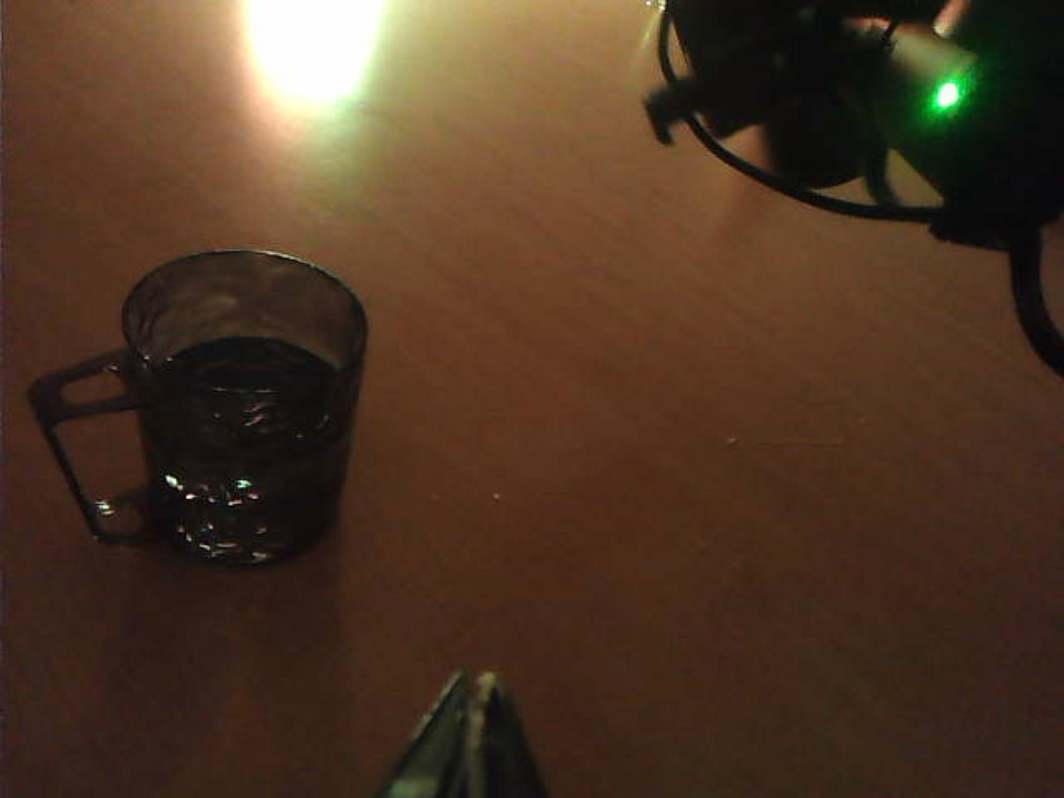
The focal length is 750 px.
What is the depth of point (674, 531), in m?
0.36
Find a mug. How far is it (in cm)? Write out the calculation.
Pixel: (238, 366)
Edge pixels: (170, 540), (217, 252)
Span in the image = √((217 - 170)² + (540 - 252)²) = 292 px
True span ≈ 10.7 cm
Depth = focal length × true span / span in the image = 750 × 10.7 / 292 = 27.5 cm
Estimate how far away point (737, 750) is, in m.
0.29
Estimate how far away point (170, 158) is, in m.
0.46
